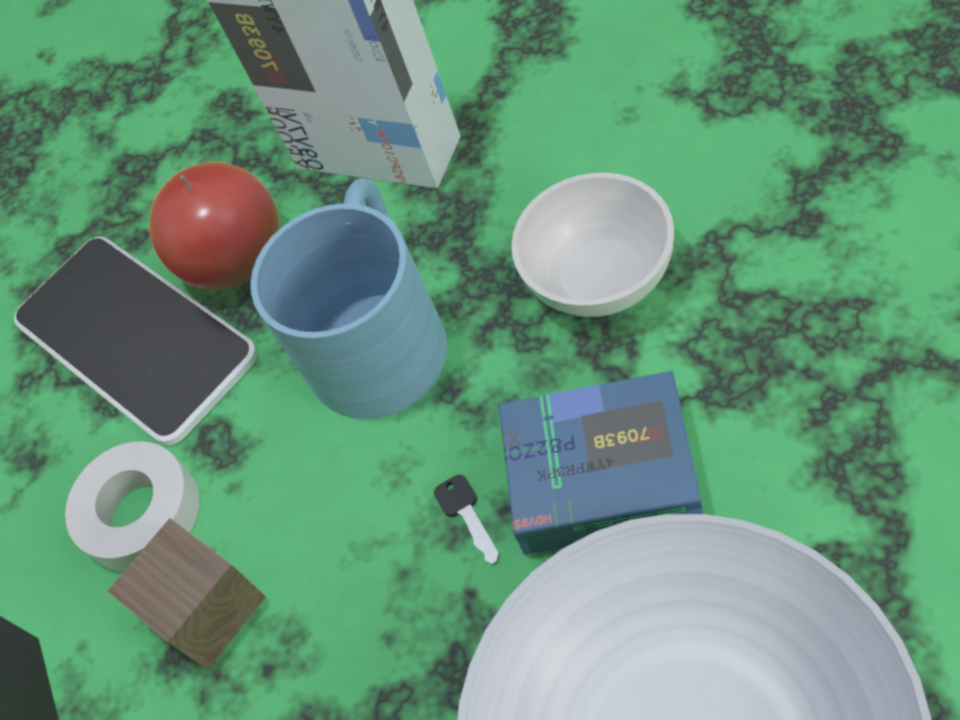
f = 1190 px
**Question:** From where this photo was taken, how far away is pixel (895, 381)?
1) 260 centimeters 2) 56 centimeters 3) 121 centimeters
**Answer:** 2

**Question:** How far does the phone at (136, 339) lie from the point of view of this shot?
1) 35 centimeters 2) 18 centimeters 3) 67 centimeters
**Answer:** 3

**Question:** How distant is the mug at (338, 289) from the key at (462, 507)?
1) 14 centimeters 2) 30 centimeters
**Answer:** 1

**Question:** Depth of the key at (462, 507) from the viewer?
1) 58 centimeters 2) 36 centimeters
**Answer:** 1

**Question:** Farther one, pixel (155, 528) or pixel (494, 639)?
1) pixel (494, 639) 2) pixel (155, 528)
**Answer:** 2

